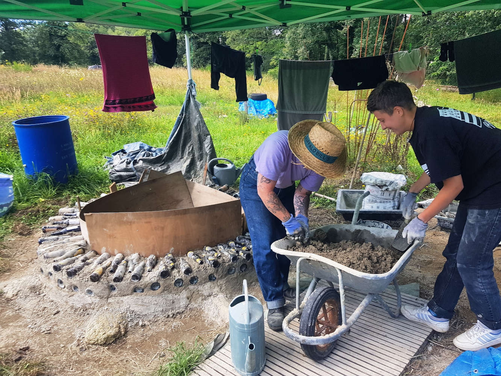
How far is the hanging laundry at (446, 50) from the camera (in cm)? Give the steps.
Endpoints: (450, 41), (451, 62)
Actual span ~ 26.9 cm
Span in the image = sqrt((451 - 450)**2 + (62 - 41)**2) = 21 px
Focal length ~ 330 px
Distance from the camera = focal length * actual span / span in the image = 330 * 26.9 / 21 = 422.7 cm
